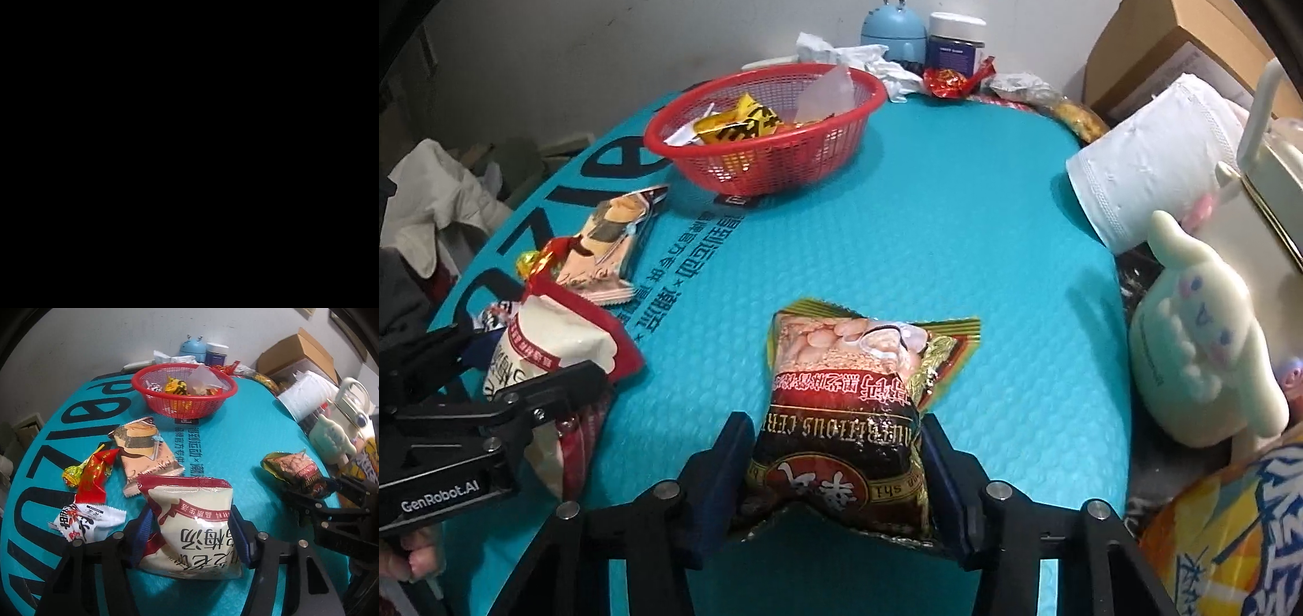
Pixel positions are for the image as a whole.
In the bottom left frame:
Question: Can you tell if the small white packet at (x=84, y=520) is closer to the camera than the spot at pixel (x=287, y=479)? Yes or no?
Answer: yes

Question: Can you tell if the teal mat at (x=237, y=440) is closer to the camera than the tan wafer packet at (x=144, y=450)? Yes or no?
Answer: no

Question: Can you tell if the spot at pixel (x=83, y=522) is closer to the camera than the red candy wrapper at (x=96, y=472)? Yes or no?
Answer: yes

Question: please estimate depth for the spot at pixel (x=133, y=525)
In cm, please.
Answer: Depth: 8.3 cm.

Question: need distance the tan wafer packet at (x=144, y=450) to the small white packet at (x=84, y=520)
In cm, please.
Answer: roughly 9.5 cm

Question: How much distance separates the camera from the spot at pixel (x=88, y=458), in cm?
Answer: About 16.9 cm from the camera.

